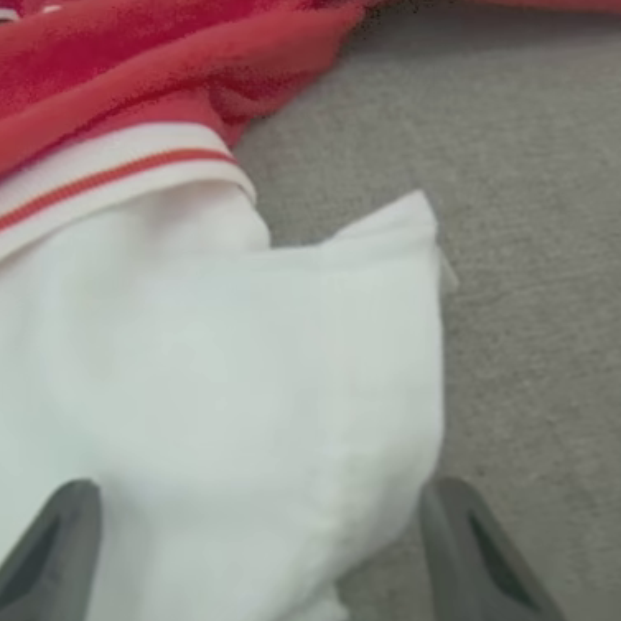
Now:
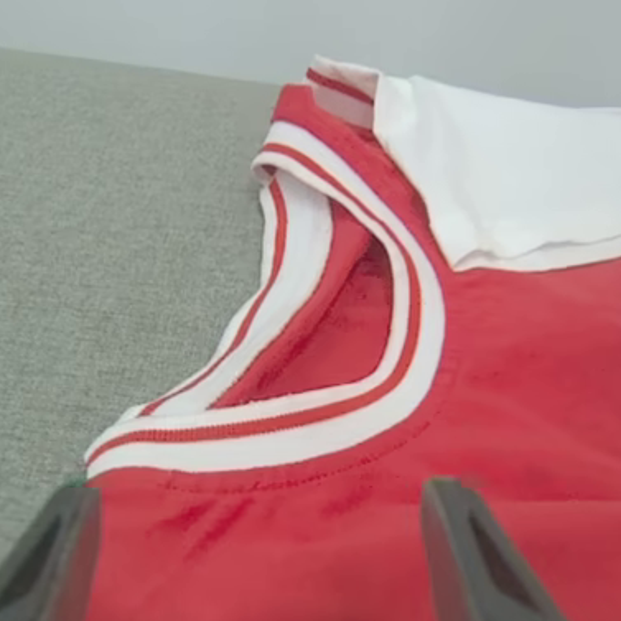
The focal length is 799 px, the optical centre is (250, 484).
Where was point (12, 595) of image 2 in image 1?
on the gripper
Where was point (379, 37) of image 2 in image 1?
out of view
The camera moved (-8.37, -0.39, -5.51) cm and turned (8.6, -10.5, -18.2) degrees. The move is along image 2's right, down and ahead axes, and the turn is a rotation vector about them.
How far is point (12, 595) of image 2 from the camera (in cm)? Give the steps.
In image 1: it moves with the camera, so can't triangulate
Depth by eye ~ 8.7 cm
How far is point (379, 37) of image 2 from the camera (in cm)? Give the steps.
In image 1: out of view, so can't triangulate
Depth by eye ~ 55.9 cm
